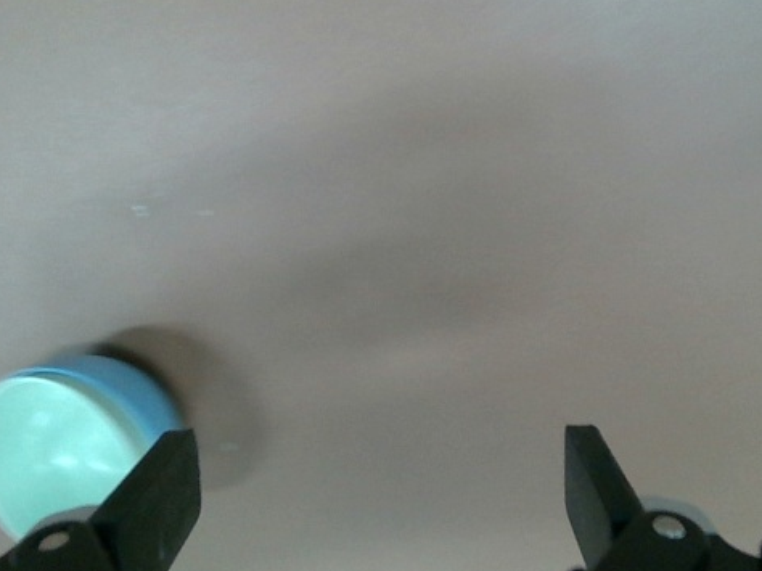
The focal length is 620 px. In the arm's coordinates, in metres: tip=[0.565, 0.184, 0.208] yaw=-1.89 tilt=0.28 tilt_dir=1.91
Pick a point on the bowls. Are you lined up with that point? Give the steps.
Bowls: pixel (61, 447)
Going straight down, the gripper lands at: (476, 221)
Error right in the image ~ -0.276 m
Error up in the image ~ -0.165 m
Image right, in the arm's axes = (cos(yaw), sin(yaw)) = (cos(-1.89), sin(-1.89)) = (-0.314, -0.949)
Image up, in the arm's axes = (-sin(yaw), cos(yaw)) = (0.949, -0.314)
Move = error right * image right + error up * image up = -0.276 * (-0.314, -0.949) + (-0.165) * (0.949, -0.314) = (-0.070, 0.314) m
Goal = tip + move = (0.565, 0.184) + (-0.070, 0.314) = (0.495, 0.498) m
Distance to move = sqrt((-0.070)**2 + 0.314**2) = 0.322 m
Lined up (within 0.02 m)? 0.322 >= 0.02, so no
